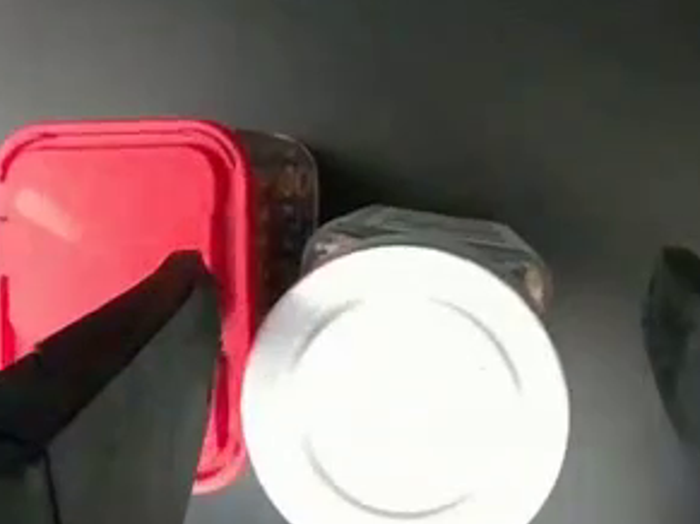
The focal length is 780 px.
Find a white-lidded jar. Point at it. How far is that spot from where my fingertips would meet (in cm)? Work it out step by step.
Where the fingertips would meet: at (430, 292), depth ≈ 11.0 cm
White-lidded jar: at (407, 402), depth ≈ 10.2 cm
Forward = object depth - fingertip depth = 10.2 - 11.0 = -0.8 cm
Right of the fingertips ≈ -0.4 cm
Down from the fingertips ≈ 1.3 cm
Straight-line distance = √(forward² + right² + down²) = √((-0.8)² + (-0.4)² + 1.3²) = 1.6 cm
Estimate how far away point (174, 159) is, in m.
0.14
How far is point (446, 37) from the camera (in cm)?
21.3
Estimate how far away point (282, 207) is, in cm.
16.6
